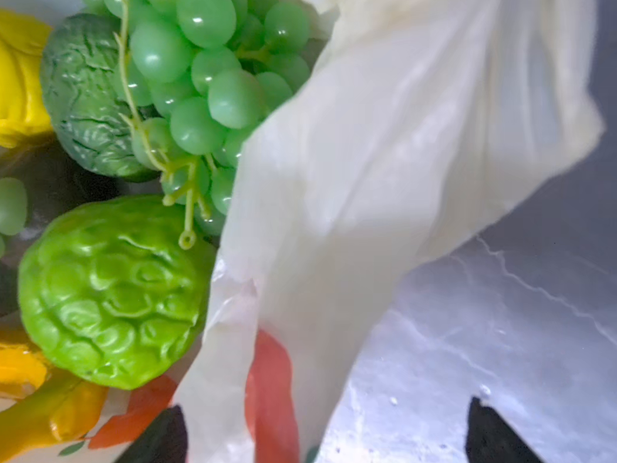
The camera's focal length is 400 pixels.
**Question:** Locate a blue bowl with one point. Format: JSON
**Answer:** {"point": null}

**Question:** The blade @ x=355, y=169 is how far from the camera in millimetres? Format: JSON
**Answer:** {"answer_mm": null}

**Question:** how far between point x=137, y=169 and point x=418, y=306
In millimetres, please. Format: JSON
**Answer:** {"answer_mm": 127}

